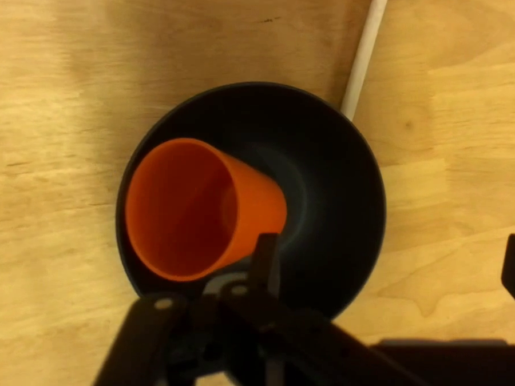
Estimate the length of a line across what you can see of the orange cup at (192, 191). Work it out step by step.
Actual span ~ 7.6 cm
Edge pixels: (166, 141), (230, 264)
Span in the image = sqrt((230 - 166)**2 + (264 - 141)**2) = 139 px
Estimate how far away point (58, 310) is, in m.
0.296
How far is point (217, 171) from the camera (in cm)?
30.8
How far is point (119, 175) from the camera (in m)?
0.295
